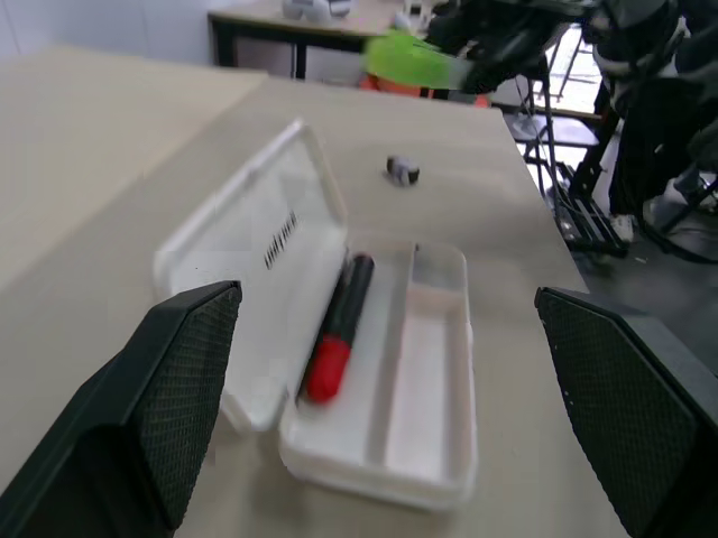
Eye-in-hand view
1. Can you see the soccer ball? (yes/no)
no
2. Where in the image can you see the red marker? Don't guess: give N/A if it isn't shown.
(338, 330)
